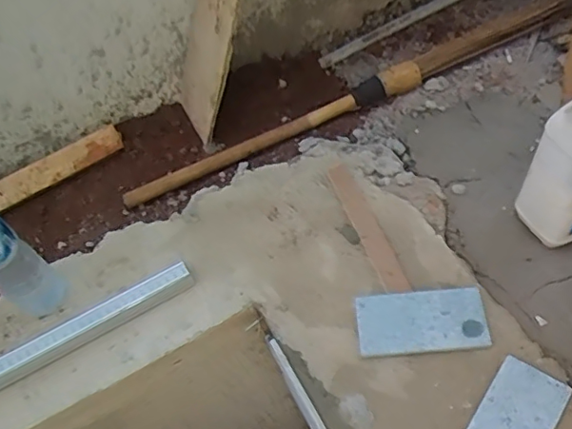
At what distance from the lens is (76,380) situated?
894 millimetres

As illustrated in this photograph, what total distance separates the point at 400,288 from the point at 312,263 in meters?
0.157

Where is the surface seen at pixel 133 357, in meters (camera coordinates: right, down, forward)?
(-0.249, 0.236, 0.903)

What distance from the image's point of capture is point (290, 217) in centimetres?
100.9

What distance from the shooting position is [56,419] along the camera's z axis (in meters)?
0.877

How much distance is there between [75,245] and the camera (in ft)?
3.521

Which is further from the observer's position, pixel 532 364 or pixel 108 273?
pixel 108 273

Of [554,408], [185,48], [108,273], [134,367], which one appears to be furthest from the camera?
[185,48]

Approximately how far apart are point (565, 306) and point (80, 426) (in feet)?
2.756

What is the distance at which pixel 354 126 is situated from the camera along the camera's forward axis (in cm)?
117.6

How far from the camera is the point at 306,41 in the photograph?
4.120ft

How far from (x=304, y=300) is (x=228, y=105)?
48.9cm

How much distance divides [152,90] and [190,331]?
52.8 centimetres

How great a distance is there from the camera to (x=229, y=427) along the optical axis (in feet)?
4.164

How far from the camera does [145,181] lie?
1.157 m

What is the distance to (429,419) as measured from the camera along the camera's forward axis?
77.5cm

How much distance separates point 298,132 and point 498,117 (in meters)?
0.410

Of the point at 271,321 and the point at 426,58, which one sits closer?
the point at 271,321

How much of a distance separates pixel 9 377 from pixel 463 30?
45.42 inches

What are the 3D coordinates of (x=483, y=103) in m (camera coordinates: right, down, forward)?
(0.415, -0.231, 1.156)

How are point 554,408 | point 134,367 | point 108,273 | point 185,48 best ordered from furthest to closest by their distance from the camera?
1. point 185,48
2. point 108,273
3. point 134,367
4. point 554,408

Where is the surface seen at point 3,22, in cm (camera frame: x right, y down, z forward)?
(-43.5, -29.4, 89.8)
